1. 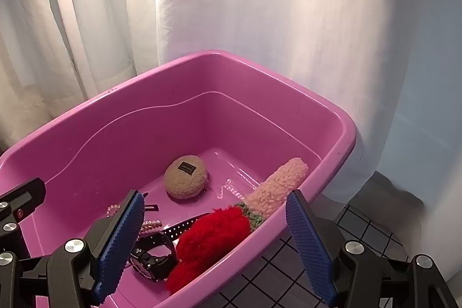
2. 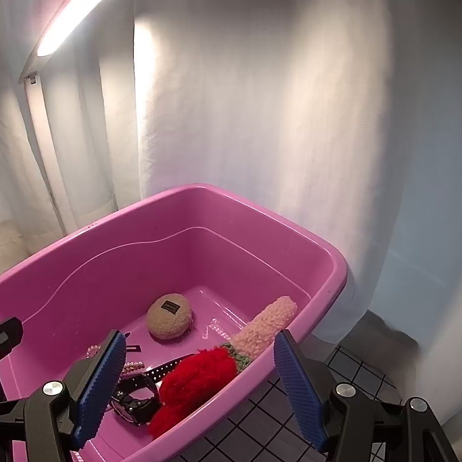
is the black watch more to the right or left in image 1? left
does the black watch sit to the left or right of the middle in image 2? left
